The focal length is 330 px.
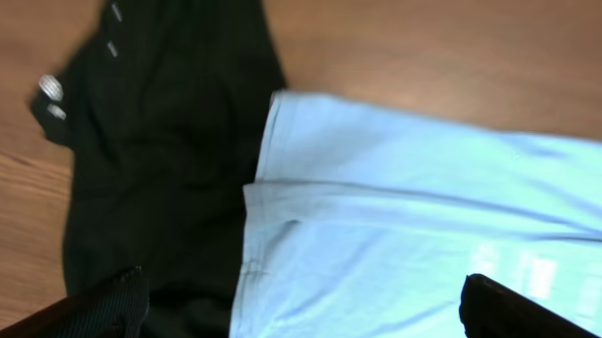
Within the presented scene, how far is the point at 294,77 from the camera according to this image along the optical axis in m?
0.349

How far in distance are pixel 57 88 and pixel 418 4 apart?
0.390m

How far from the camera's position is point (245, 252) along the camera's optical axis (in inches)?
14.08

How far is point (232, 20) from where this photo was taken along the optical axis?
33.5 cm

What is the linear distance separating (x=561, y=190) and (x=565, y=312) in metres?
0.136

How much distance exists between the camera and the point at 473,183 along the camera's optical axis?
13.72 inches

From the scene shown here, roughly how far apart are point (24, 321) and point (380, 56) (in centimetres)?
34.4

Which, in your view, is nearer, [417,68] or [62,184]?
[417,68]

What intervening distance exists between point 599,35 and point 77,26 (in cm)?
54.7

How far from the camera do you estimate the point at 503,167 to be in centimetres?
34.6

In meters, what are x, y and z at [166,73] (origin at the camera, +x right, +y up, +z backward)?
(-0.135, 0.096, -0.334)

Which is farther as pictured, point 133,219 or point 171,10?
point 133,219

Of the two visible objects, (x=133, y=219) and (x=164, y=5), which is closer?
(x=164, y=5)

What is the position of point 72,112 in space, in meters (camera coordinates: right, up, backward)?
(-0.239, 0.059, -0.347)

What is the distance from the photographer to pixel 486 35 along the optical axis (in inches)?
13.21

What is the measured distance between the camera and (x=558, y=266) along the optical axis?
1.151 ft

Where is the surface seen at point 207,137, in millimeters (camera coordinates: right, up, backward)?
(-94, 32, -335)

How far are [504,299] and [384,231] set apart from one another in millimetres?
289

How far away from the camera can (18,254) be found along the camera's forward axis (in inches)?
14.96

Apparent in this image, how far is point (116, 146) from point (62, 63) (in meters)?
0.113

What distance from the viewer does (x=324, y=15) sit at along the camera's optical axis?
34.2cm
